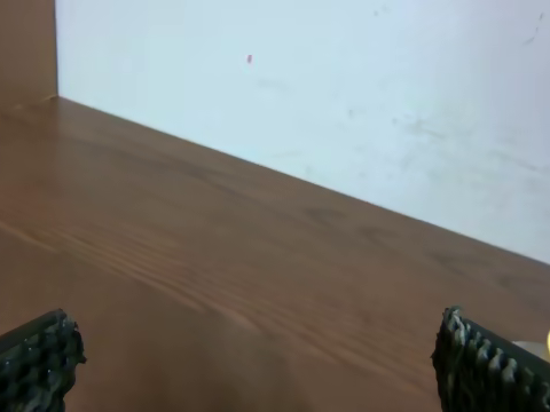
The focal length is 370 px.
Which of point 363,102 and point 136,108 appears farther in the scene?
point 136,108

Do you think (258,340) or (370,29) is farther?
(370,29)

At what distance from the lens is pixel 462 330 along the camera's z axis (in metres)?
0.09

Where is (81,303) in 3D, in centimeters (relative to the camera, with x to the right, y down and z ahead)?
(-17.0, 8.6, 31.9)

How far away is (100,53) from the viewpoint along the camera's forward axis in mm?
636

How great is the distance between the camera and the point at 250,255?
0.44 meters

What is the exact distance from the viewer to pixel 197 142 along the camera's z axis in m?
0.67

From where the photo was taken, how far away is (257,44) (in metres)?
0.57

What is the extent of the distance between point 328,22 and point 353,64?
2.76 inches

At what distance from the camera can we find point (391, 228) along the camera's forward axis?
0.58 metres

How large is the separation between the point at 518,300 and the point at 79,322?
20.72 inches

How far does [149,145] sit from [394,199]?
418 mm

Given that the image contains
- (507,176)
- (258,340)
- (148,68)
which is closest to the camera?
(258,340)

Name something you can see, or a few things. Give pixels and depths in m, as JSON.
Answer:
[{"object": "white wall", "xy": [372, 103], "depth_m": 0.571}]

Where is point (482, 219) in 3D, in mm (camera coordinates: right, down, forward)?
(334, 21, 608)

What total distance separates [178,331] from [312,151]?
0.39m

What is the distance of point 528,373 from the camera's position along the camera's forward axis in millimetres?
69

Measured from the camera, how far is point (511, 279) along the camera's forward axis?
21.42 inches
